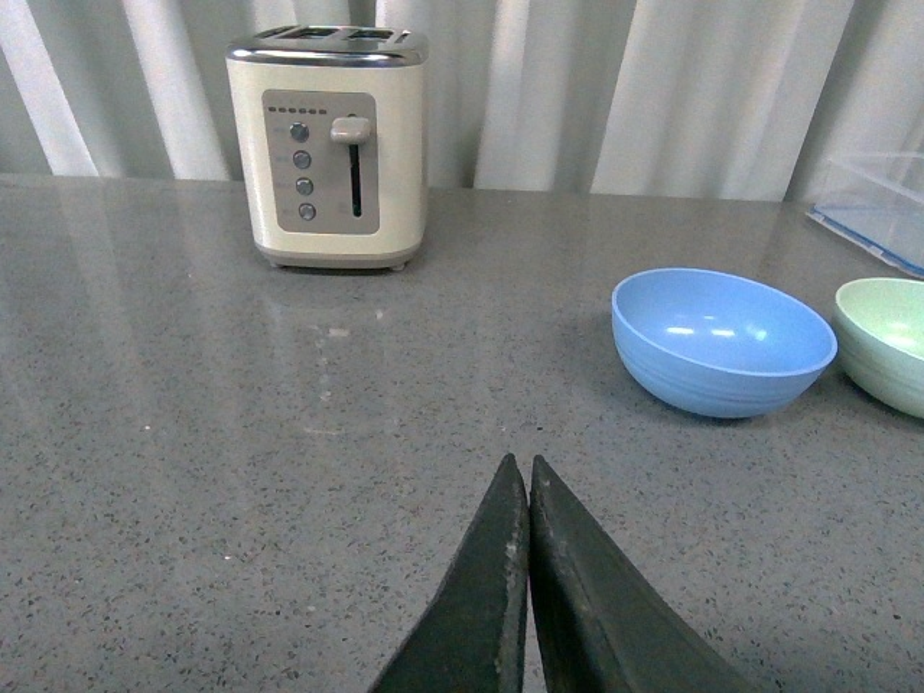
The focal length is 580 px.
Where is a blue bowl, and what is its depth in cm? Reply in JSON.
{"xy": [724, 340], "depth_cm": 40.1}
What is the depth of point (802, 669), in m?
0.224
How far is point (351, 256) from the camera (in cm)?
48.7
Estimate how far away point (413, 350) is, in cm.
40.9
